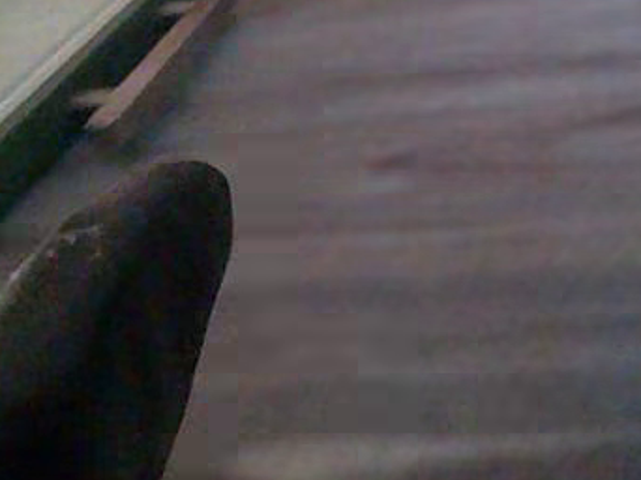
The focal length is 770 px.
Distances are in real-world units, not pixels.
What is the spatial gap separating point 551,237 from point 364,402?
0.075 m

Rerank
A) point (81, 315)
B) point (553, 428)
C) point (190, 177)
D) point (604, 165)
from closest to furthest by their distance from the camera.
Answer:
point (81, 315) → point (190, 177) → point (553, 428) → point (604, 165)

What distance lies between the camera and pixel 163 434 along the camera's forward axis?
3.29 inches

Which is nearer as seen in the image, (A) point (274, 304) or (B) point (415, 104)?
(A) point (274, 304)

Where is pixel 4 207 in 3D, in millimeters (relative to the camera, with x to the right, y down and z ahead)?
(-106, -12, 275)

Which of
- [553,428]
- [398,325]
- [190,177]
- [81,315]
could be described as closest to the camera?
[81,315]

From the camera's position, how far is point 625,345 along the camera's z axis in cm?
18.2

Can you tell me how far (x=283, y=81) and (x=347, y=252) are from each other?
0.119 meters

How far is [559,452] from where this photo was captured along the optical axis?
166 millimetres

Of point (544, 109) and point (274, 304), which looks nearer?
point (274, 304)

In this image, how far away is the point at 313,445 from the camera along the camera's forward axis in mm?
181

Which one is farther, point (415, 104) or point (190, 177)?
point (415, 104)

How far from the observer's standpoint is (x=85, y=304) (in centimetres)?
6.9

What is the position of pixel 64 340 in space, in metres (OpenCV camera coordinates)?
(-0.020, 0.008, 0.066)

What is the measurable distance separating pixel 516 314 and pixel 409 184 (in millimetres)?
68

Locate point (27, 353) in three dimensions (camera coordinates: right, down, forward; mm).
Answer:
(-23, 9, 65)

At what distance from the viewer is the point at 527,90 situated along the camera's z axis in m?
0.284

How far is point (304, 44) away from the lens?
34.8cm

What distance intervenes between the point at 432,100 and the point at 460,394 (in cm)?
14.1

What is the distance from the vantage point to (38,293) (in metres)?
0.070

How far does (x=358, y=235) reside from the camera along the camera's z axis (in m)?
0.234

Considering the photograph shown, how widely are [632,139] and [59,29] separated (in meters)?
0.252

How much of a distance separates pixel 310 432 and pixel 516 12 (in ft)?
0.777
